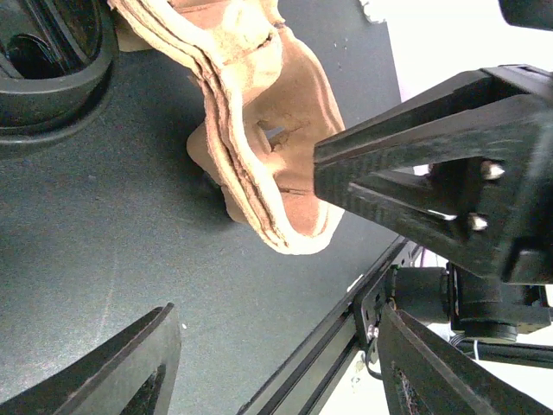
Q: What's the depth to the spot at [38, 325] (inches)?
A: About 5 in.
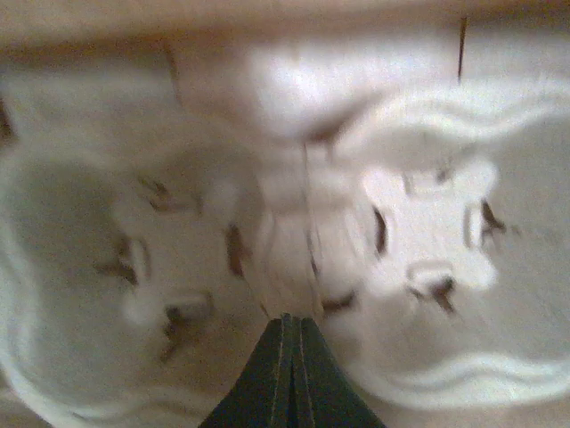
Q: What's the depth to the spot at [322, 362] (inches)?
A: About 3 in.
